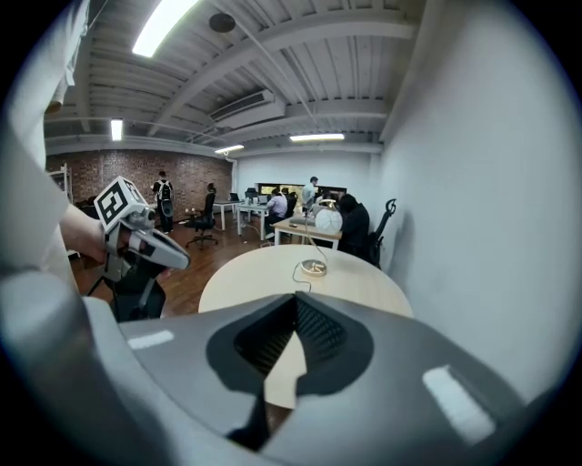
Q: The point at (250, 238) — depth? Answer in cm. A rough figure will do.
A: 312 centimeters
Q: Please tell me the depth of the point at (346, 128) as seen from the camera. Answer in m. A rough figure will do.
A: 2.96 meters
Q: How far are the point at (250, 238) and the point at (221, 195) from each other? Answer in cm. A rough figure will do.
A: 301 centimeters
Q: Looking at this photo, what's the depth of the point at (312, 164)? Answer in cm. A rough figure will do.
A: 387 centimeters
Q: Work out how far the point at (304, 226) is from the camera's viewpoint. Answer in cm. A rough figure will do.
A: 164 centimeters
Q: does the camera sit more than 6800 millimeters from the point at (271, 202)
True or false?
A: false
